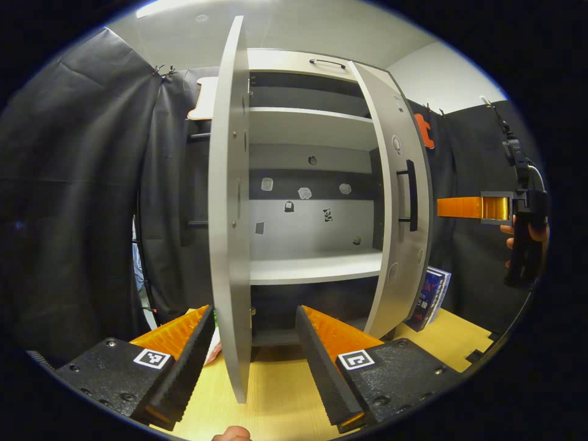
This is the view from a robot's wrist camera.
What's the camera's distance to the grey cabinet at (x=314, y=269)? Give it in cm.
Around 46.0 centimetres.
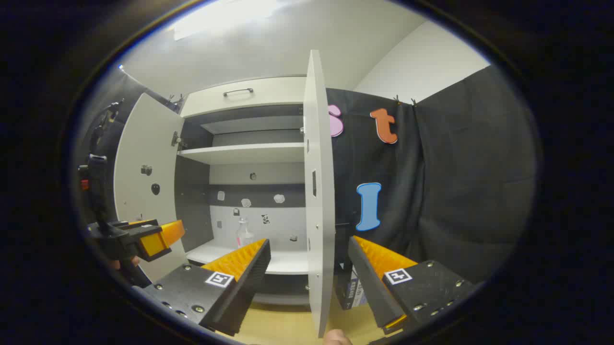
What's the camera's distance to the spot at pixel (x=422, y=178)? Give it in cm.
Around 76.1 centimetres.
